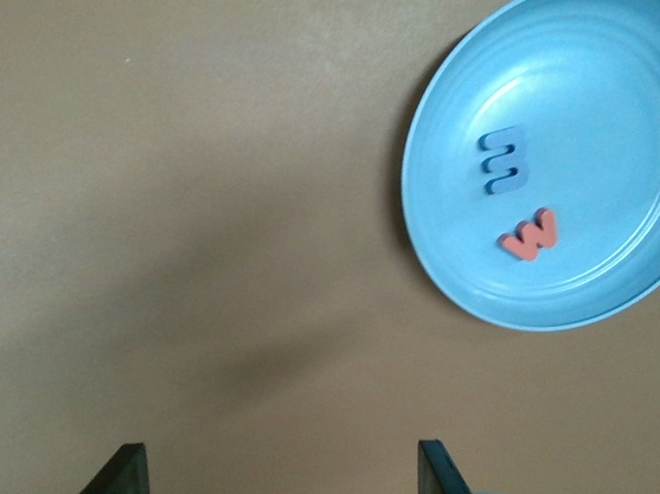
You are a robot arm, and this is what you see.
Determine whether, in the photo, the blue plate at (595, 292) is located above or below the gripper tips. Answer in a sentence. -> The blue plate at (595, 292) appears above the gripper tips in the photo.
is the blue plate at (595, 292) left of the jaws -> No.
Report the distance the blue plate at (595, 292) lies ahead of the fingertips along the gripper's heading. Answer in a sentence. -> The gripper's remaining advance to be level with the blue plate at (595, 292) is 5in.
